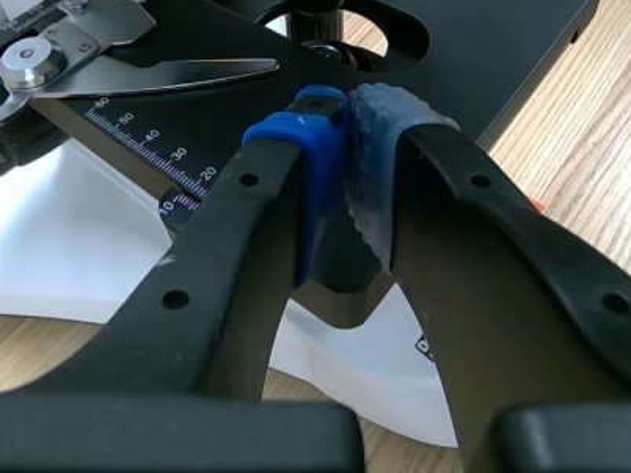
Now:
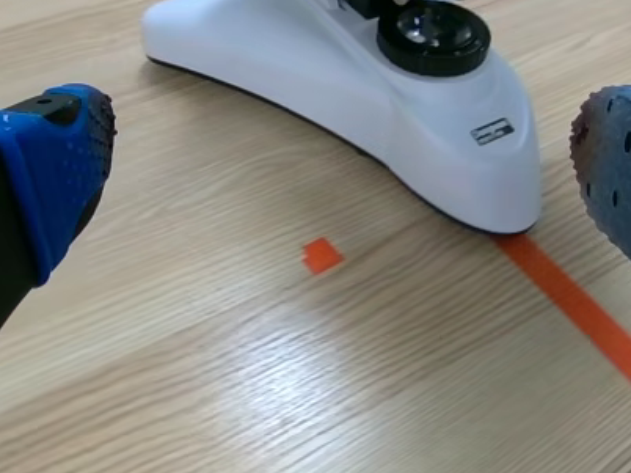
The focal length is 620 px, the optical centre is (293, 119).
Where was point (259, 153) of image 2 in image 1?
hidden
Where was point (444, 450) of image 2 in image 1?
out of view
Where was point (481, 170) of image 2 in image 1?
[443, 394]
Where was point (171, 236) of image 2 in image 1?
out of view
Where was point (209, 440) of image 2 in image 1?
out of view
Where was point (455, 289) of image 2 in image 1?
out of view
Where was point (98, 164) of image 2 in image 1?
on the gripper
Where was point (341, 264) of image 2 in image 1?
out of view
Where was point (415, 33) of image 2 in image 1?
hidden
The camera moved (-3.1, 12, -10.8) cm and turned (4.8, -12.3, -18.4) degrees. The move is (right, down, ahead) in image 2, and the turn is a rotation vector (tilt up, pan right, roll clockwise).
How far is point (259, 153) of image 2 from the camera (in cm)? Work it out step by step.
Same point in image 1: hidden, so can't triangulate
Depth by eye ~ 39.4 cm
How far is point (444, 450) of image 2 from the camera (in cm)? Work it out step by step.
Same point in image 1: out of view, so can't triangulate
Depth by eye ~ 26.2 cm
